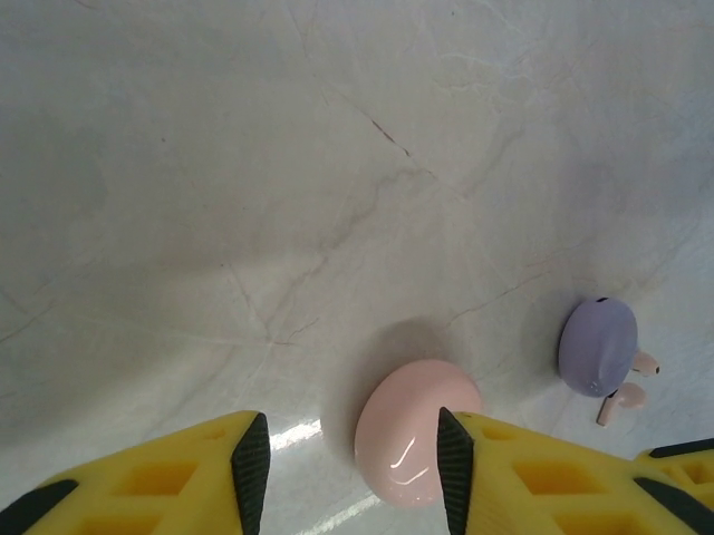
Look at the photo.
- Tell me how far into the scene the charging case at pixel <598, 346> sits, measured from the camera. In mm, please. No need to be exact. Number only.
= 196
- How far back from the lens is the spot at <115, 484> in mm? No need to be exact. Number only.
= 62
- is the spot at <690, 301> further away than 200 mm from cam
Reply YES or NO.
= YES
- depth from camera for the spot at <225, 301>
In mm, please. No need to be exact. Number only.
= 111
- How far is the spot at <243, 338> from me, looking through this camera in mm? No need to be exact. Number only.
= 116
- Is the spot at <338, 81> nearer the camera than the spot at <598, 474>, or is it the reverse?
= spot at <598, 474>
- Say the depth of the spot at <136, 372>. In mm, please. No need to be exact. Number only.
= 102
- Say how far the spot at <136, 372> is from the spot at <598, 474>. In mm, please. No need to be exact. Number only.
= 94
